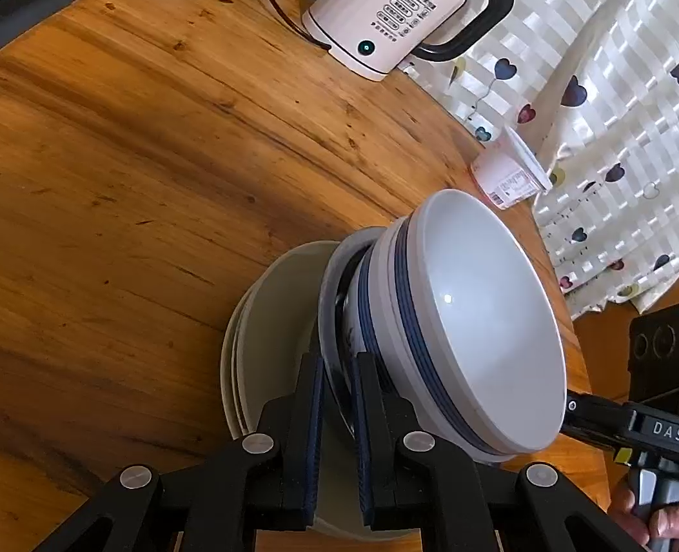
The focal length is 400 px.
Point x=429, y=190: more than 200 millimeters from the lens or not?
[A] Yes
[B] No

A

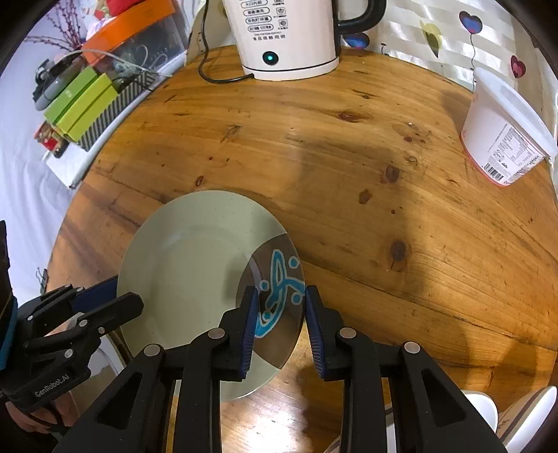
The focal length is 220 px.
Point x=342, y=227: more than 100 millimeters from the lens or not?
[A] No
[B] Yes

B

